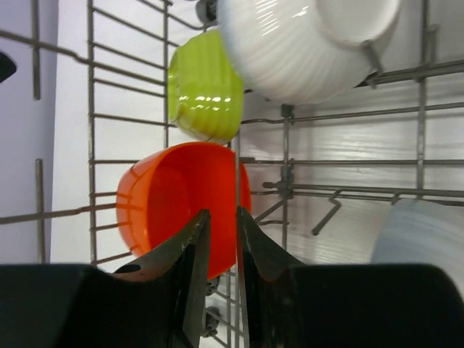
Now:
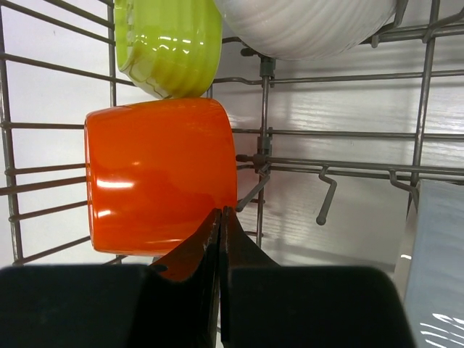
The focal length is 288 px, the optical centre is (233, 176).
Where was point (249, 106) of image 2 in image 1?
[275, 140]
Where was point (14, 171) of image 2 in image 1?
[95, 194]
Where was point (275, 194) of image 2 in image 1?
[299, 217]
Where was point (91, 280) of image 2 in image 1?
on the gripper
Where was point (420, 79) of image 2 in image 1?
[417, 112]
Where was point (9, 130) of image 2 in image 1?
[93, 165]
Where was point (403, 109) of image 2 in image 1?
[406, 138]
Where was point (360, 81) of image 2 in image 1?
[367, 116]
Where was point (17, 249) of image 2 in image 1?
[93, 253]
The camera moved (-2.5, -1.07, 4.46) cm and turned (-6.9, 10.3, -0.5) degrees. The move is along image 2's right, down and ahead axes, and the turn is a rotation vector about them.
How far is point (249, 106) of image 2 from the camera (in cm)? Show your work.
Same point in image 1: (275, 140)
Lens distortion: small
Corrected for the turn = (275, 140) rotated by (6.9, -10.3, 0.5) degrees = (224, 105)
Disparity in x = 224 − 249 = -25 px
Pixels from centre = 224 − 233 = -9 px
Depth = (focal length × move right − pixels from centre × move ahead) / disparity = (288 × (-2.5) − (-9) × 4.46) / (-25) = (-720 − (-40.14)) / (-25) = -679.86 / (-25) = 27.2 cm
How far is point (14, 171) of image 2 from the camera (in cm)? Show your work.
Same point in image 1: (95, 194)
Lens distortion: small
Corrected for the turn = (95, 194) rotated by (6.9, -10.3, 0.5) degrees = (24, 158)
Disparity in y = 158 − 171 = -13 px
Pixels from centre = 158 − 176 = -18 px
Depth = (focal length × move down − pixels from centre × move ahead) / disparity = (288 × (-1.07) − (-18) × 4.46) / (-13) = (-308.16 − (-80.28)) / (-13) = -227.88 / (-13) = 17.5 cm
